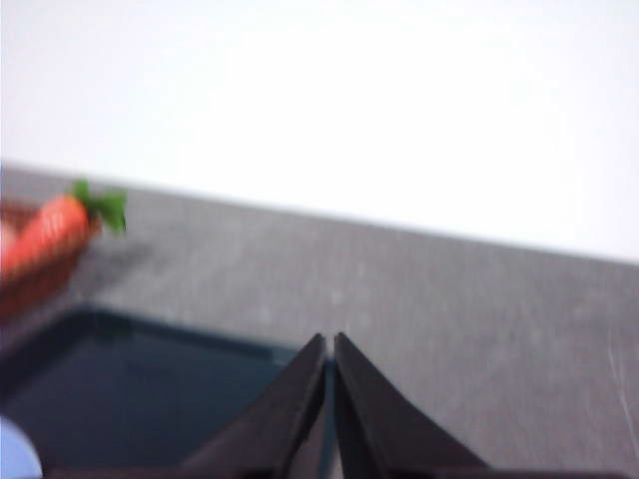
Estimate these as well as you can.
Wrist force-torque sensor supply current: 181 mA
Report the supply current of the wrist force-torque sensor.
181 mA
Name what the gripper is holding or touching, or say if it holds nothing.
nothing
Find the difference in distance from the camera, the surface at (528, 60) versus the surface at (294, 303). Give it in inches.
5.4 inches
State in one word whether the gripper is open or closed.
closed
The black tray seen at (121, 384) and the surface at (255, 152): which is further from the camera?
the surface at (255, 152)
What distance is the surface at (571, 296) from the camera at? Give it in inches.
22.3 inches
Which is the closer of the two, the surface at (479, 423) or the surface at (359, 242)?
the surface at (479, 423)
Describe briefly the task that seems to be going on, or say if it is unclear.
unclear, perhaps moving toy food
